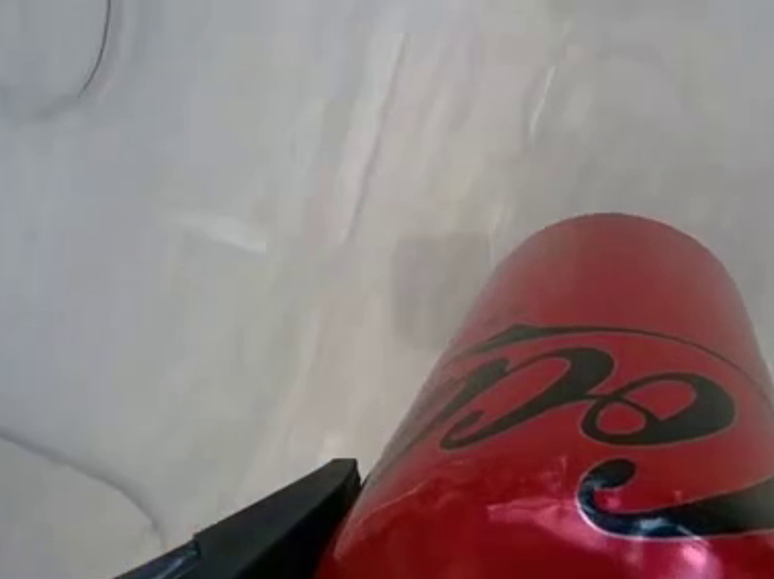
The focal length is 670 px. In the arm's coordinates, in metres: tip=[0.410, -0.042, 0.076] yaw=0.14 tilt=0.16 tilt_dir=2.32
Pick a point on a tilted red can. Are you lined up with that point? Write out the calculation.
Tilted red can: pixel (592, 492)
Where the gripper would land: (546, 490)
Gap right in the image ≈ 0.004 m
Gap up in the image ≈ 0.018 m
Image right, in the arm's axes = (cos(yaw), sin(yaw)) = (cos(0.14), sin(0.14)) = (0.990, 0.140)
Image up, in the arm's axes = (-sin(yaw), cos(yaw)) = (-0.140, 0.990)
Move = gap right * image right + gap up * image up = 0.004 * (0.990, 0.140) + 0.018 * (-0.140, 0.990) = (0.001, 0.018) m
Target = tip + move = (0.410, -0.042) + (0.001, 0.018) = (0.411, -0.024) m
Length of the move = sqrt(0.001^2 + 0.018^2) = 0.018 m
Lined up (within 0.02 m)? 0.018 < 0.02, so yes
